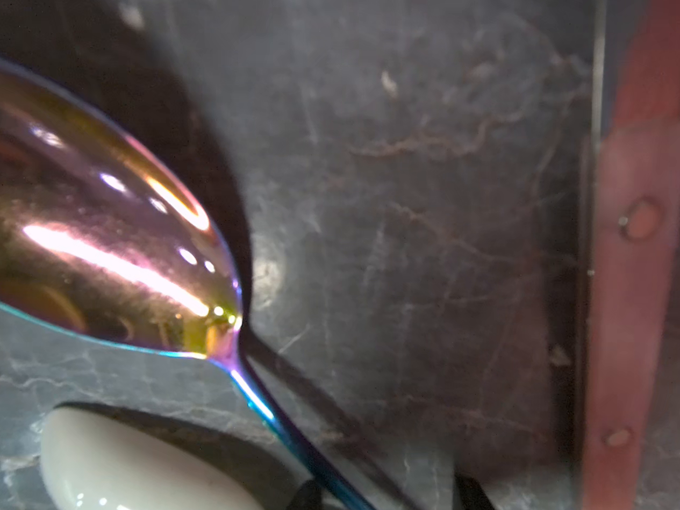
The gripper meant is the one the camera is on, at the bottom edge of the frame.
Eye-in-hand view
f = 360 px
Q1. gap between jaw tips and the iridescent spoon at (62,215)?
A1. 9.1 cm in a straight line.

